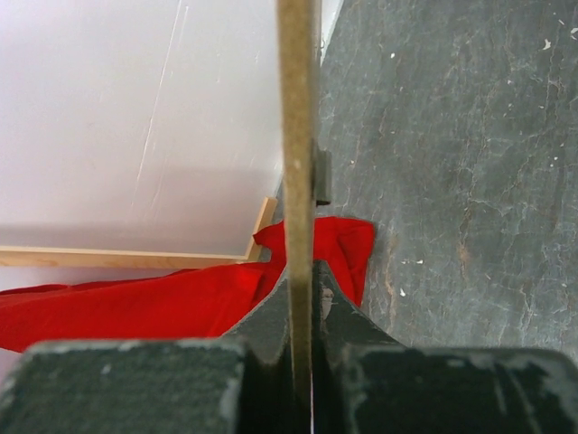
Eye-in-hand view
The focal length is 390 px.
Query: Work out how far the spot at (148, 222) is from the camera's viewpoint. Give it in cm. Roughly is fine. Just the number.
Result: 65
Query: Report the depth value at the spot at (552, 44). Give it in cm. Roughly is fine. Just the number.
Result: 37
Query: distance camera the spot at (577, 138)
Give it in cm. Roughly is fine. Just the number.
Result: 35
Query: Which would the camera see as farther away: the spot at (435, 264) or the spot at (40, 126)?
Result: spot at (40, 126)
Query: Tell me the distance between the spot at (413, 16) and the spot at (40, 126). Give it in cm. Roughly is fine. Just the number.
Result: 51
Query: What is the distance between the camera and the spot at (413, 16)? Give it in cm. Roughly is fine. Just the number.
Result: 51
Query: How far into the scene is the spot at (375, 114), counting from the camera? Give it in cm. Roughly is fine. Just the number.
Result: 55
